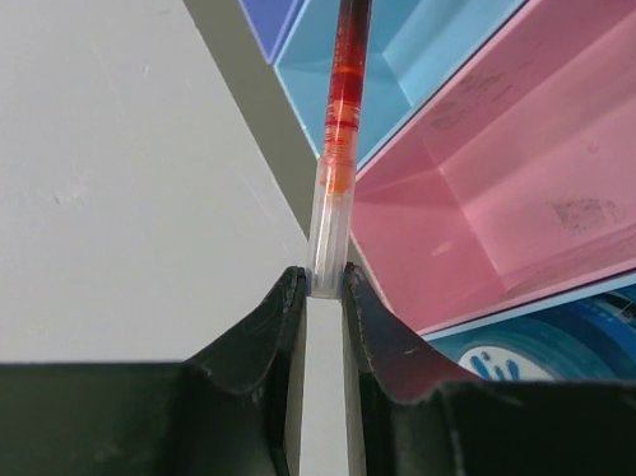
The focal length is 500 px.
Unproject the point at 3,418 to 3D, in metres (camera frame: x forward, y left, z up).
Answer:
(0.033, 0.020, -0.012)

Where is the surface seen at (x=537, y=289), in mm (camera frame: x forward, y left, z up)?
(161, -71, -17)

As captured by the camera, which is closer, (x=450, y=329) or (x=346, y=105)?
(x=346, y=105)

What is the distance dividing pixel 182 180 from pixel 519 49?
331mm

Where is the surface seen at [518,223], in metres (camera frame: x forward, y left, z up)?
(0.237, -0.096, 0.007)

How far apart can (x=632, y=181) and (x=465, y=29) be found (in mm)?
98

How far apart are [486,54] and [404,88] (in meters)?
0.13

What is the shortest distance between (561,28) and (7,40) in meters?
0.45

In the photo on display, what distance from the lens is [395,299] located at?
22.8 centimetres

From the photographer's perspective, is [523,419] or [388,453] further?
[388,453]

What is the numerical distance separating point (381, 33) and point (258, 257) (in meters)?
0.23

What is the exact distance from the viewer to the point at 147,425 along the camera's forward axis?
0.107ft

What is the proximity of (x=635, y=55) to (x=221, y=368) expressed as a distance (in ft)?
0.59

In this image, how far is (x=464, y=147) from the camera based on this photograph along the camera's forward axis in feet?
0.81

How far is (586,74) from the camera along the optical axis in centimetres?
18.6

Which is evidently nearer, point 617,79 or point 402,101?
point 617,79

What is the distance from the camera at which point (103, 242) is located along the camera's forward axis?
38.5cm

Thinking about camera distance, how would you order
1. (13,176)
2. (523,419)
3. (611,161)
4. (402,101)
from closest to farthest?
(523,419) < (611,161) < (402,101) < (13,176)

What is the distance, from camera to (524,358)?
16.3 centimetres

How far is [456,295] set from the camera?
240 mm

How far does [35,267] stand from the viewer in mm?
361

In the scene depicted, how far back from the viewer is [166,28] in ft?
1.59

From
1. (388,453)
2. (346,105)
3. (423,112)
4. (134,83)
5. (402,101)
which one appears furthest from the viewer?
(134,83)
